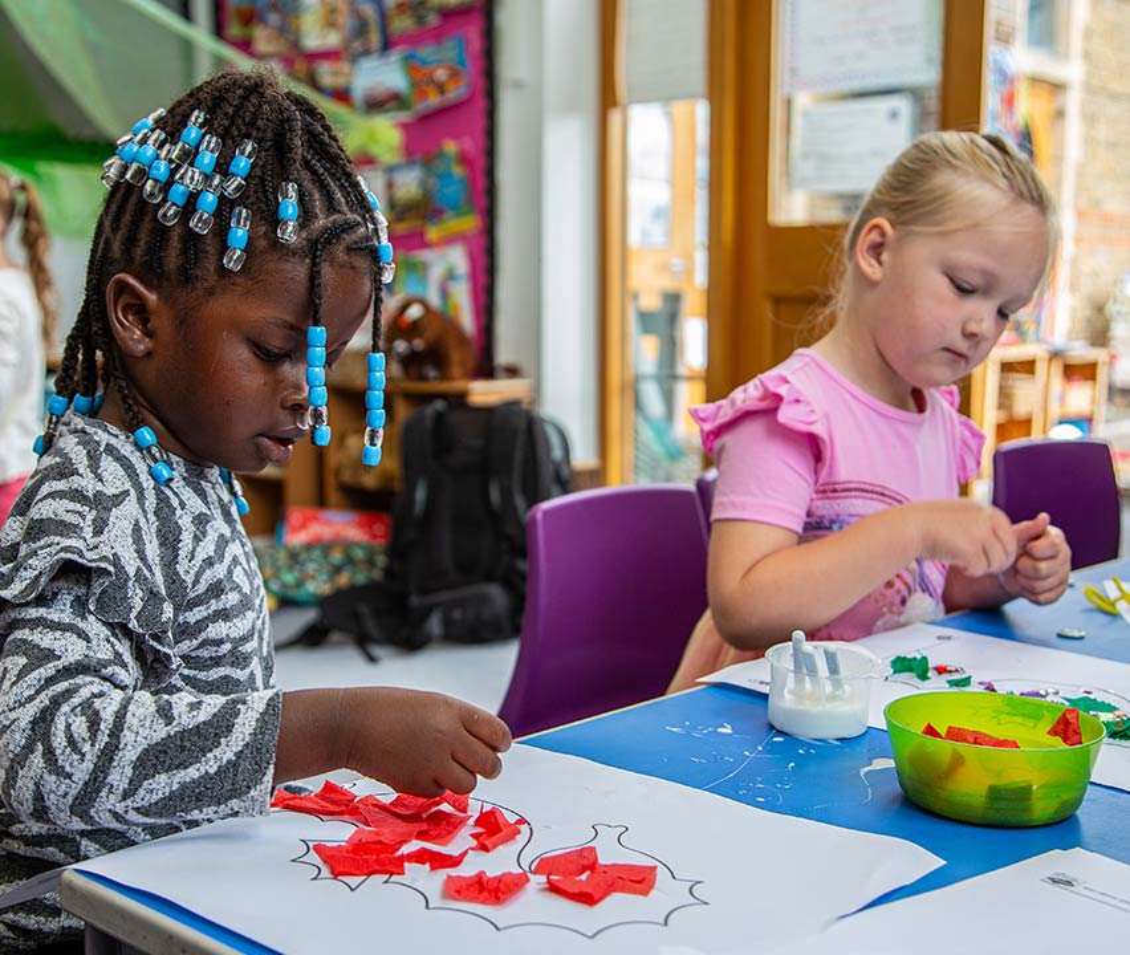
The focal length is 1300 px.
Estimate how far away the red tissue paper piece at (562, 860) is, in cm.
69.7
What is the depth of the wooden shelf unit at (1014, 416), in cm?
318.9
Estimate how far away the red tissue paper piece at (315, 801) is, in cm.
80.6
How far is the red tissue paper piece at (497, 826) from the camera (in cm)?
74.6
